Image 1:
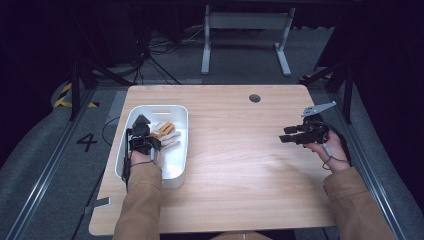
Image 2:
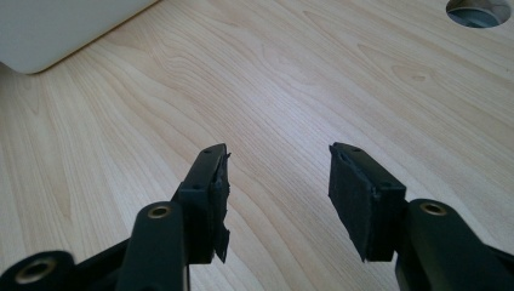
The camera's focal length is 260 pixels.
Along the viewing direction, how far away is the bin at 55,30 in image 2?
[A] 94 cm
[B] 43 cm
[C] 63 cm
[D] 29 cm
D
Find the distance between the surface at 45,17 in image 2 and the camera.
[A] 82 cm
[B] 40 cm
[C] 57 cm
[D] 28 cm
D
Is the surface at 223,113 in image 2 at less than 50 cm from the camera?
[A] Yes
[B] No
A
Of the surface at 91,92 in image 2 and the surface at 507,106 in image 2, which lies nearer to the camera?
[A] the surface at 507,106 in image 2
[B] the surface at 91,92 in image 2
A
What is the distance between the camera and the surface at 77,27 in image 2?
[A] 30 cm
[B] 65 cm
A
